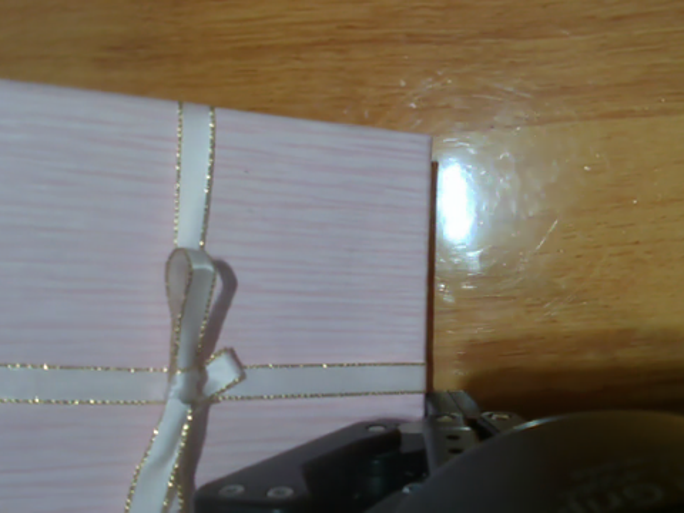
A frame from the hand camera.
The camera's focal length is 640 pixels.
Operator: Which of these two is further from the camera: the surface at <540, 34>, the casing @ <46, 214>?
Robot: My answer is the surface at <540, 34>.
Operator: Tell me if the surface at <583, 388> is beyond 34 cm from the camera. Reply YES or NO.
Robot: NO
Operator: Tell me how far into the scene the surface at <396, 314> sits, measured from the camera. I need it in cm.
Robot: The surface at <396, 314> sits about 17.3 cm away.
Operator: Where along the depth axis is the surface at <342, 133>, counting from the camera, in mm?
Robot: It's roughly 168 mm from the lens.
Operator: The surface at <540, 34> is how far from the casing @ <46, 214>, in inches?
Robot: I'd say 6.9 in.
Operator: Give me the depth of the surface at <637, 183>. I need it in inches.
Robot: Maybe 8.8 in.
